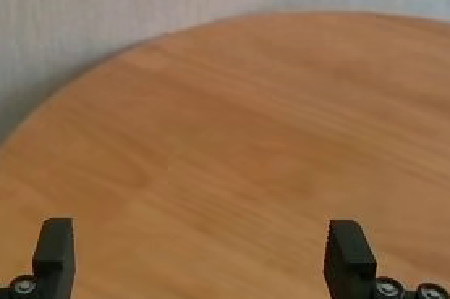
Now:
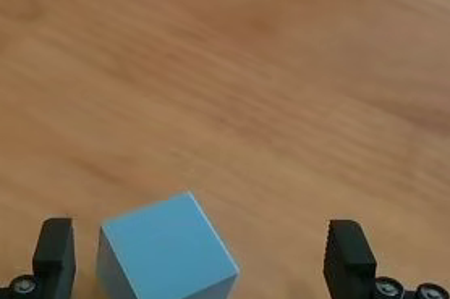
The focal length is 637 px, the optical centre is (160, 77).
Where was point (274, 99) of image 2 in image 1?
[311, 246]
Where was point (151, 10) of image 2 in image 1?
[222, 179]
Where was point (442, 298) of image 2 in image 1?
on the gripper
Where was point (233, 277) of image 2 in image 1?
out of view
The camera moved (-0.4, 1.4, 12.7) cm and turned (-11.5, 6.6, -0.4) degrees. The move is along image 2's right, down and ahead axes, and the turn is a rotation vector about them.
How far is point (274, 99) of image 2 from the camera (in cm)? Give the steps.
In image 1: (311, 246)
Lens distortion: small
With the camera's turn undone = (311, 246) rotated by (11.5, -6.6, 0.4) degrees = (231, 113)
Parallax in x = 231 - 274 = -43 px
Pixels from centre = 231 - 160 = 71 px
Depth = (focal length * move right - pixels from centre * move ahead) / parallax = (637 * (-0.4) - 71 * 12.7) / (-43) = (-254.8 - 901.7) / (-43) = -1156.5 / (-43) = 26.9 cm
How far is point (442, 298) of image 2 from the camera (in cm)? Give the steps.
In image 1: it moves with the camera, so can't triangulate
Estimated depth: about 14.2 cm
